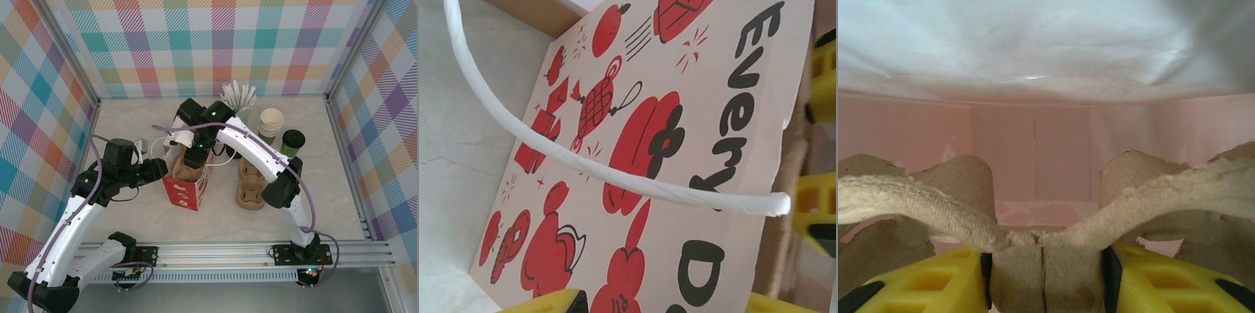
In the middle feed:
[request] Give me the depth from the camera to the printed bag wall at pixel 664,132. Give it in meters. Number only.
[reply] 0.123
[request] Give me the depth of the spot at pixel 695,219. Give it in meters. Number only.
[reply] 0.089
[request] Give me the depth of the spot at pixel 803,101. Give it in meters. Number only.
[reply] 0.160
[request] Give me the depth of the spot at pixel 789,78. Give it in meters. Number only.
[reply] 0.082
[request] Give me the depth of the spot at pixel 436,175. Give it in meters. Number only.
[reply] 0.278
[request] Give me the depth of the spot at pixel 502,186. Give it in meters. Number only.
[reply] 0.288
